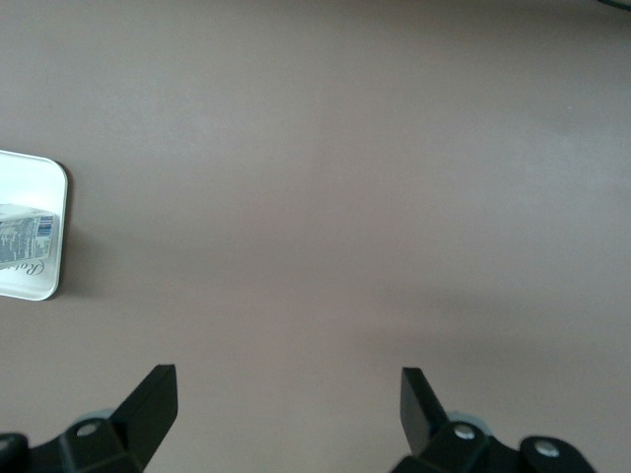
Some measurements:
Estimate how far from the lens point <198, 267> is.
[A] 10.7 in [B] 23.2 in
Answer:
B
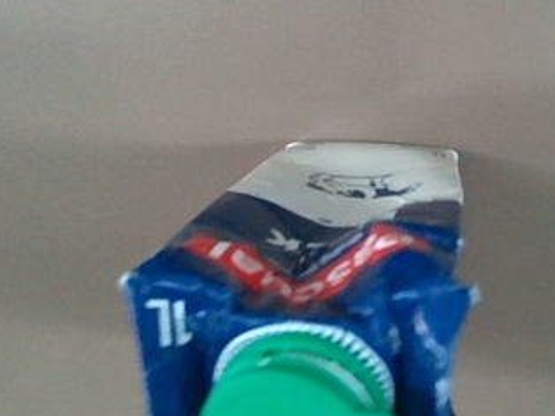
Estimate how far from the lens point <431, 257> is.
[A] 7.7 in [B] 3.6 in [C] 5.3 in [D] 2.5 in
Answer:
C
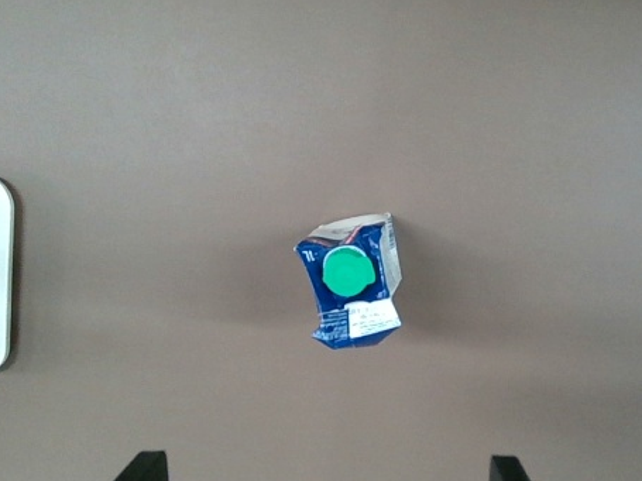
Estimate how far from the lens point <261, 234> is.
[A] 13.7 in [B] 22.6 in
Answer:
B
